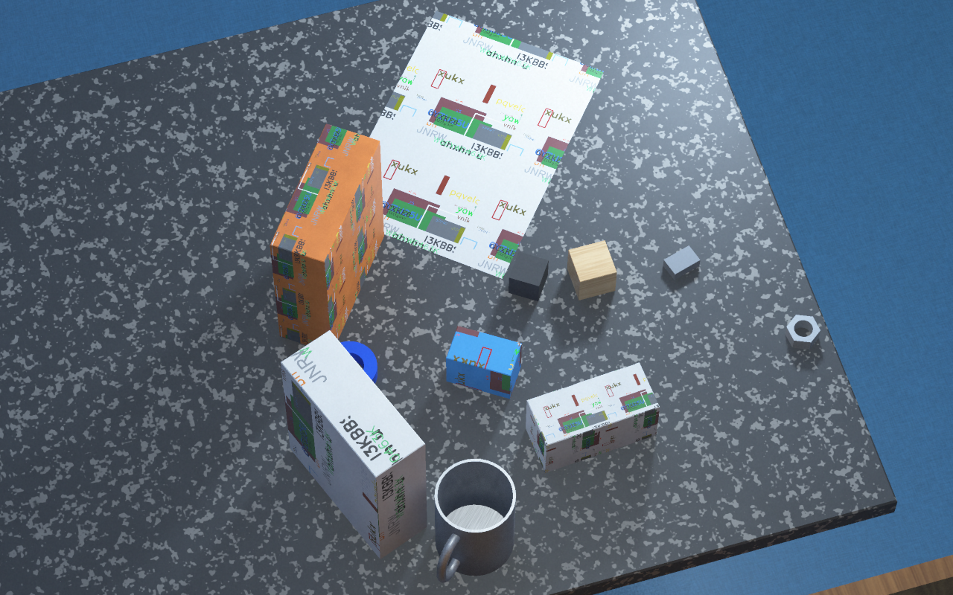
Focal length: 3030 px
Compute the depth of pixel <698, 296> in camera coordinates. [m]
3.33
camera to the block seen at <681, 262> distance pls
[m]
3.34
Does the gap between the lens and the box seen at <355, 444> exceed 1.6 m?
Yes.
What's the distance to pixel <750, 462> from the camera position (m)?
3.23
